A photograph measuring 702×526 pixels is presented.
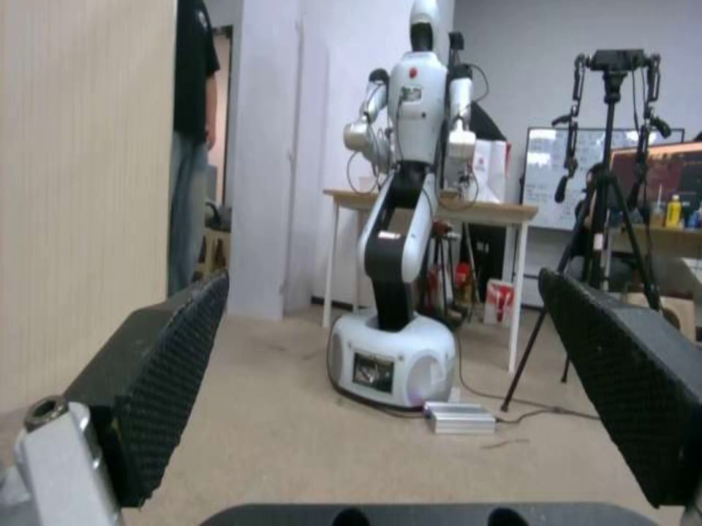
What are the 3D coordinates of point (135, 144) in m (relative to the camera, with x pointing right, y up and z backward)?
(-0.794, 0.324, -1.289)

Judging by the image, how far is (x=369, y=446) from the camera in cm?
108.7

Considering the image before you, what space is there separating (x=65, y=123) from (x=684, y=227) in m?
3.014

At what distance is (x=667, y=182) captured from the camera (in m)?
2.347

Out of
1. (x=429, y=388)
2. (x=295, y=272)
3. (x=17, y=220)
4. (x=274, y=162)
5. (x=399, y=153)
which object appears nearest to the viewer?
(x=17, y=220)

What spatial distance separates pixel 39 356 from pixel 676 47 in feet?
16.644

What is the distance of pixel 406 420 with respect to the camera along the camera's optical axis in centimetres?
128.1

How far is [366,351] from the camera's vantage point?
53.19 inches

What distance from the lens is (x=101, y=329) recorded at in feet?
3.963

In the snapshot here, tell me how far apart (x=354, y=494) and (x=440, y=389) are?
59.6 centimetres

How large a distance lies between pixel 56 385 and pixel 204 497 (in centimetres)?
65.4

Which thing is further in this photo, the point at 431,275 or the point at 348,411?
the point at 431,275

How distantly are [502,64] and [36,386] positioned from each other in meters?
4.473

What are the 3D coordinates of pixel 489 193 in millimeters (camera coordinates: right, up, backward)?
(734, 285, -1960)

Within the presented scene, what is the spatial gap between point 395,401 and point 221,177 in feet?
10.340

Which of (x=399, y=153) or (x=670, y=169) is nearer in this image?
(x=399, y=153)

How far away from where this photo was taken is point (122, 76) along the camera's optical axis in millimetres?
1235

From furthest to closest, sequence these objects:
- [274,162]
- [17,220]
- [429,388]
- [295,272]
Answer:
[295,272], [274,162], [429,388], [17,220]

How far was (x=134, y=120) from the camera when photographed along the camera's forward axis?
1281mm

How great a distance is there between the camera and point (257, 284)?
2.262 meters

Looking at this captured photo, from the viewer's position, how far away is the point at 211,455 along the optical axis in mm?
953

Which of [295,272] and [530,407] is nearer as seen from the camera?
[530,407]

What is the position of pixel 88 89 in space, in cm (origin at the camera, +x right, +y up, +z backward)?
(-85.6, 41.9, -114.0)
